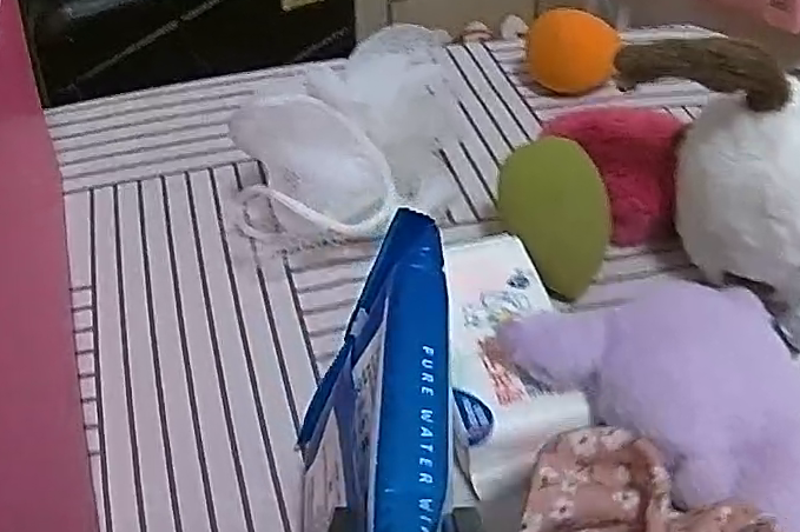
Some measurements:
Suppose the lilac plush seen at (x=729, y=398) is moved to where the green egg-shaped toy now sits. Which way does it go in the image, left or right?
left
In a horizontally flipped, selfie-style version of this photo, is the green egg-shaped toy on the right or left?
left
Moving the lilac plush seen at (x=729, y=398) the least distance sideways to touch a side border, which border, left or right, would it touch?
right
To drag the white plush seen at (x=778, y=184) toward the centre of the photo, which way should it be pulled, left or right?
left
If a banner gradually covered the image from the bottom up, which of the white plush seen at (x=778, y=184) or the lilac plush seen at (x=729, y=398) would be hidden first?
the lilac plush
If the picture loses rows of pixels from its bottom, does the lilac plush seen at (x=729, y=398) outlast the green egg-shaped toy?
no
